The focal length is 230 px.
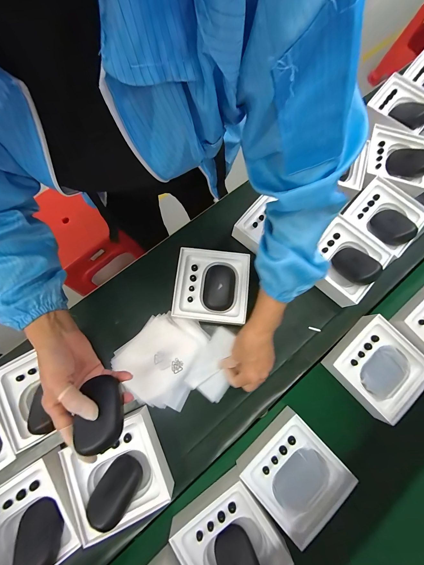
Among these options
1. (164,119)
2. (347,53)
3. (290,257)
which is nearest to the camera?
(347,53)

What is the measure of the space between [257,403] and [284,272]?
0.835 feet

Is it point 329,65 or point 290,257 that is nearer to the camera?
point 329,65

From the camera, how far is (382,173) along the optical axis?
528mm

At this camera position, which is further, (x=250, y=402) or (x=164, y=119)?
(x=250, y=402)

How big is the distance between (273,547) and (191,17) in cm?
60.9

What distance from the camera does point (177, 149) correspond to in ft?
0.786

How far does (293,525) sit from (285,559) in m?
0.042

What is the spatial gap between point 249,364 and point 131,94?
351 mm

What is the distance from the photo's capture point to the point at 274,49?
0.144 metres

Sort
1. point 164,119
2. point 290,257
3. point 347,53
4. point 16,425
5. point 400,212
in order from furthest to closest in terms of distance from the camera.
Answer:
point 400,212 → point 16,425 → point 290,257 → point 164,119 → point 347,53

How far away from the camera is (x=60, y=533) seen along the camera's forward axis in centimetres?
33.9

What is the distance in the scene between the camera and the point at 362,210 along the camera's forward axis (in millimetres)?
498

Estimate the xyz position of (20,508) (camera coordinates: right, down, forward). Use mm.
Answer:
(-294, 347, 348)

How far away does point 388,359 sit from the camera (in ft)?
1.376

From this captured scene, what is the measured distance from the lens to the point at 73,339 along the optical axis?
1.030ft

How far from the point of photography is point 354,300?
1.427 ft

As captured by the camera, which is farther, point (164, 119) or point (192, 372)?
point (192, 372)

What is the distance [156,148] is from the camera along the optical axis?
0.771 feet

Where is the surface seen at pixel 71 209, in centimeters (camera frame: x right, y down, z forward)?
(-46.5, -24.2, 77.1)

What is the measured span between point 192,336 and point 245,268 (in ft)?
0.546

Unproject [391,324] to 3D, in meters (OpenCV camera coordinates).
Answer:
(0.333, 0.078, 0.434)

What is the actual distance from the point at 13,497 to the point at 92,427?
243 millimetres
